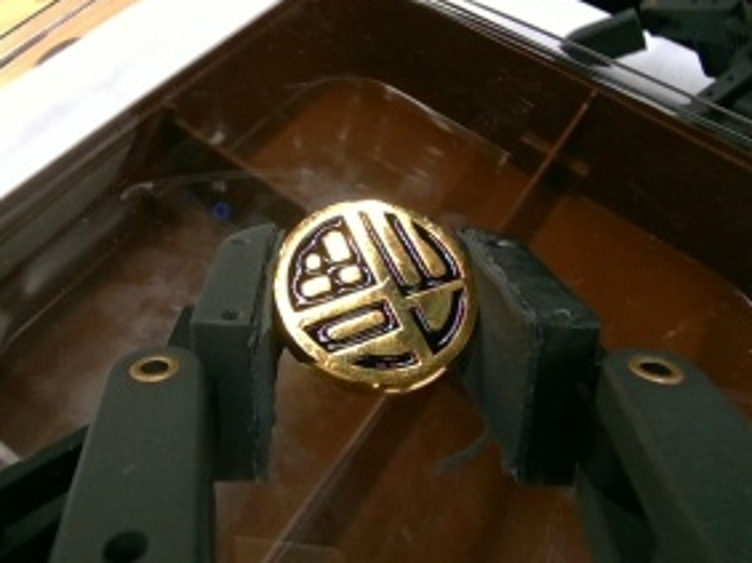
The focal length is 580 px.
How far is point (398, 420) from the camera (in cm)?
21.3
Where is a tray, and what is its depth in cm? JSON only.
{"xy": [686, 150], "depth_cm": 23.6}
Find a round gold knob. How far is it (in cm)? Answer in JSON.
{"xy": [372, 292], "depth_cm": 9.2}
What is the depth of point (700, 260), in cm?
26.1
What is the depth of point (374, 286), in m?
0.09
